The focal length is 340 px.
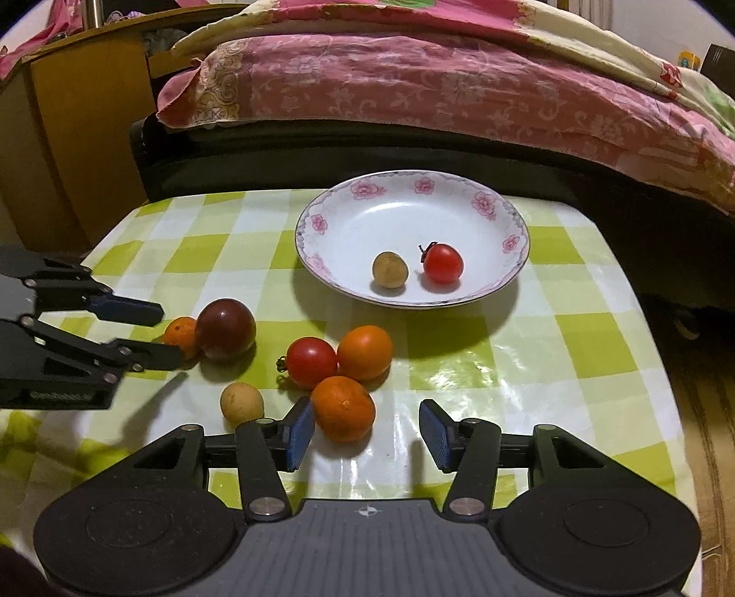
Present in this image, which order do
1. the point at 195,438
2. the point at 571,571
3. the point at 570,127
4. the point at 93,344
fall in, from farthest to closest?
the point at 570,127
the point at 93,344
the point at 195,438
the point at 571,571

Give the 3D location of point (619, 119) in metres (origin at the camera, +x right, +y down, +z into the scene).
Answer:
(0.259, -0.212, 0.234)

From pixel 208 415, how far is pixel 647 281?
517 mm

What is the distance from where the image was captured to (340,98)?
0.286 m

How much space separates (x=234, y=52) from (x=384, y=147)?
0.220 metres

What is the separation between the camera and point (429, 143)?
30.7cm

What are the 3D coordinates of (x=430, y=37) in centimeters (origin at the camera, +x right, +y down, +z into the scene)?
(6.2, -29.5, 25.5)

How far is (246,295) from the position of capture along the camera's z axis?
253mm

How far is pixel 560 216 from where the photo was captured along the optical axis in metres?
0.297

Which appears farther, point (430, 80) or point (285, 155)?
point (285, 155)

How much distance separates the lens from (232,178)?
0.352m

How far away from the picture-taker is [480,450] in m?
0.078

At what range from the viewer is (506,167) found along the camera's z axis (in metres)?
0.301

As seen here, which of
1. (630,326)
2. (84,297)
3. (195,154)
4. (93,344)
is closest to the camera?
(93,344)

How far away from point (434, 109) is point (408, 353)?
24.3 centimetres

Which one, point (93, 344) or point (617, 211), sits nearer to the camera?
point (93, 344)

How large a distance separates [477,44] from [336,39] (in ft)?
0.479

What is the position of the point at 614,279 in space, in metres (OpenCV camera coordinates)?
(0.215, -0.038, 0.241)

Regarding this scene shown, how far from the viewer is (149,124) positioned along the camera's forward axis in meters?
0.309

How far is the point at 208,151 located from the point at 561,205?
0.410 metres

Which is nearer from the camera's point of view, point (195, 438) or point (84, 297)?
point (195, 438)

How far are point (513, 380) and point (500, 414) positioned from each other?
0.026 meters

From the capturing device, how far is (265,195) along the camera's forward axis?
33.7 cm
